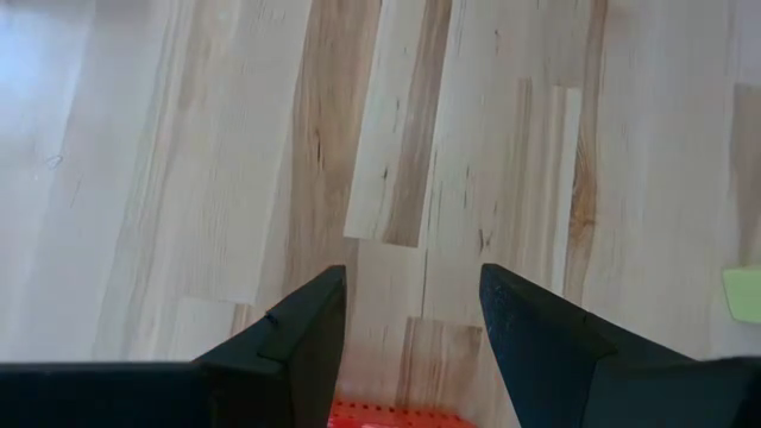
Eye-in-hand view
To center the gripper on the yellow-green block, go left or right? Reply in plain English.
In this image, the yellow-green block sits on the gripper's right.
